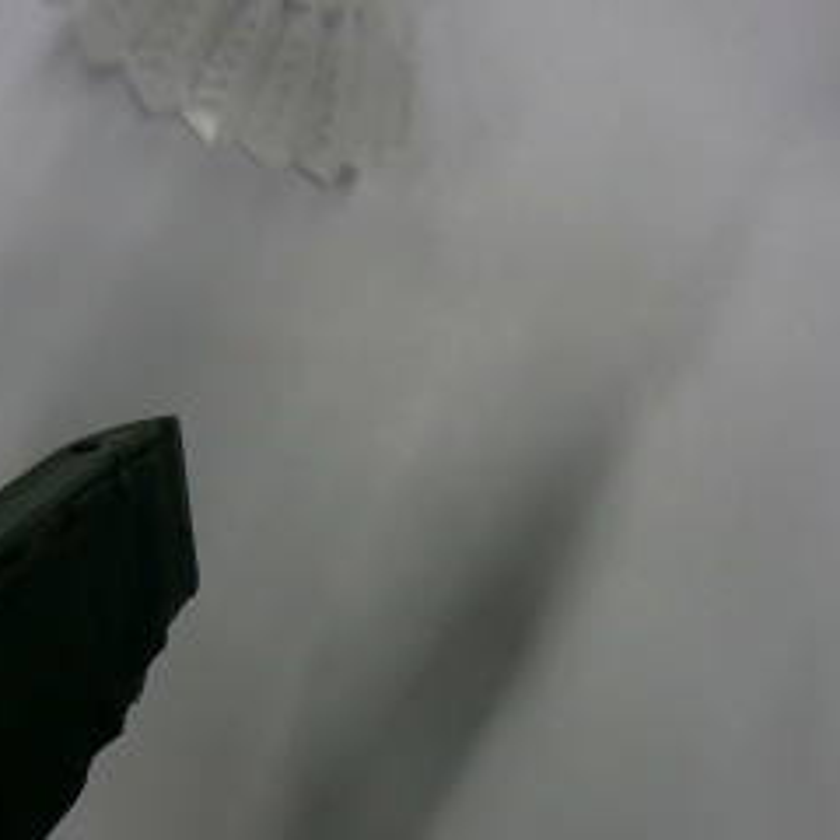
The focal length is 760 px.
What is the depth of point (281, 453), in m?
0.154
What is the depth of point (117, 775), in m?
0.151
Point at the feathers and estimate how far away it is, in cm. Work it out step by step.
Location: (257, 61)
Endpoints: (134, 92), (411, 92)
Apparent size = 411 - 134 = 277 px
Physical size ~ 5.5 cm
Distance = focal length * physical size / apparent size = 760 * 5.5 / 277 = 15.1 cm
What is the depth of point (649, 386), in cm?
16.2
